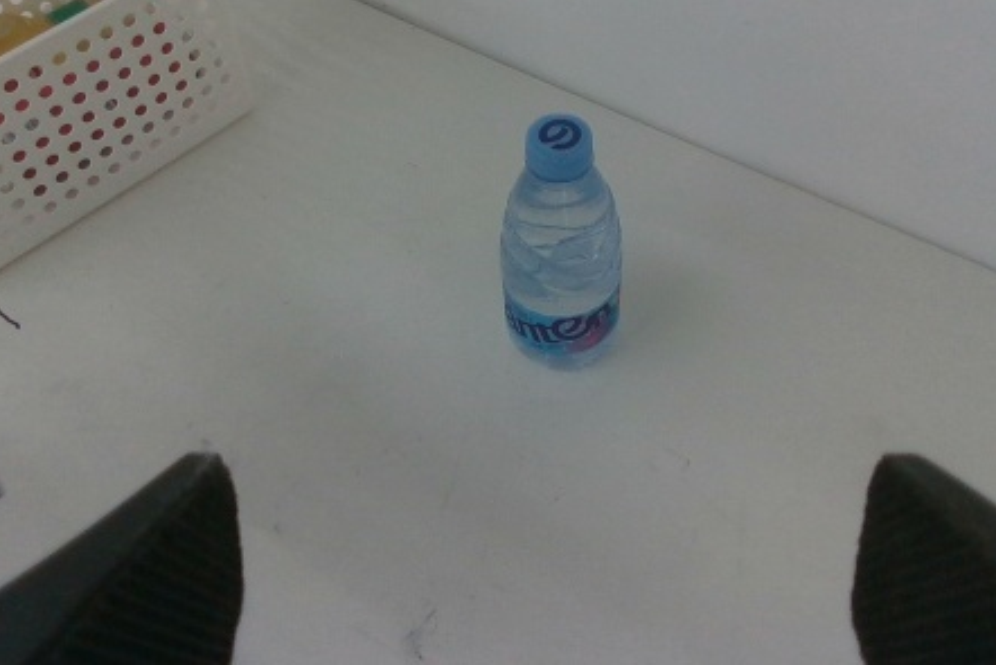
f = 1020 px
What lateral correction lines the TCP up with the bottle?
Answer: 2.6 cm right
In the direction the gripper is pointing, how far off is the bottle?
Answer: ~37.2 cm
